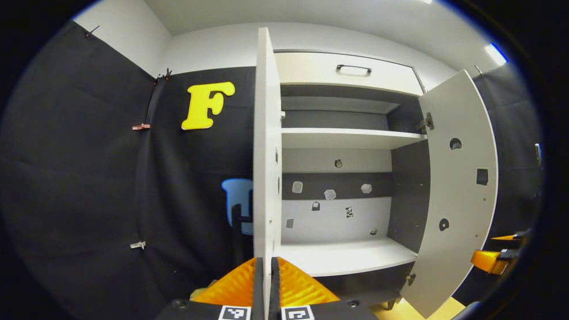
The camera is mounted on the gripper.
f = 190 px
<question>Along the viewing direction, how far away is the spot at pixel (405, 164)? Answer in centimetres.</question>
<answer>61.2</answer>
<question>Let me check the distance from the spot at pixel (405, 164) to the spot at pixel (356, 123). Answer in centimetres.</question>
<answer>28.2</answer>
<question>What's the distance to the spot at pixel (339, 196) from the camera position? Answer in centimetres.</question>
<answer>72.0</answer>
